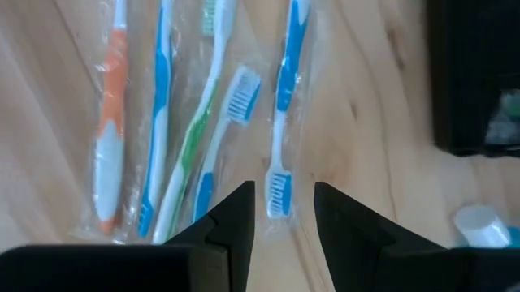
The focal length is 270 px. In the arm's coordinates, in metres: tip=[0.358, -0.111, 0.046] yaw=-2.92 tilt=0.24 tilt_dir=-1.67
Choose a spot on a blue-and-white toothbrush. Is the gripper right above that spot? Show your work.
Blue-and-white toothbrush: at (237, 108)
Spot straight below the gripper: (270, 165)
Offset right in the picture ≈ -0.020 m
Offset up in the picture ≈ 0.035 m
Picture right, in the arm's axes = (cos(yaw), sin(yaw)) = (cos(-2.92), sin(-2.92)) = (-0.976, -0.220)
Picture up, in the arm's axes = (-sin(yaw), cos(yaw)) = (0.220, -0.976)
Move = offset right × picture right + offset up × picture up = -0.020 × (-0.976, -0.220) + 0.035 × (0.220, -0.976) = (0.027, -0.030) m
Goal = tip + move = (0.358, -0.111) + (0.027, -0.030) = (0.385, -0.141) m
Distance to move = √(0.027² + (-0.030)²) = 0.040 m
Lined up (within 0.02 m)? 0.040 ≥ 0.02, so no
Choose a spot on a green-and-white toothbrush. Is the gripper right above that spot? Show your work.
Green-and-white toothbrush: at (223, 15)
Spot straight below the gripper: (270, 165)
Offset right in the picture ≈ -0.028 m
Offset up in the picture ≈ 0.085 m
Picture right, in the arm's axes = (cos(yaw), sin(yaw)) = (cos(-2.92), sin(-2.92)) = (-0.976, -0.220)
Picture up, in the arm's axes = (-sin(yaw), cos(yaw)) = (0.220, -0.976)
Move = offset right × picture right + offset up × picture up = -0.028 × (-0.976, -0.220) + 0.085 × (0.220, -0.976) = (0.046, -0.077) m
Goal = tip + move = (0.358, -0.111) + (0.046, -0.077) = (0.404, -0.188) m
Distance to move = √(0.046² + (-0.077)²) = 0.090 m
Lined up (within 0.02 m)? 0.090 ≥ 0.02, so no
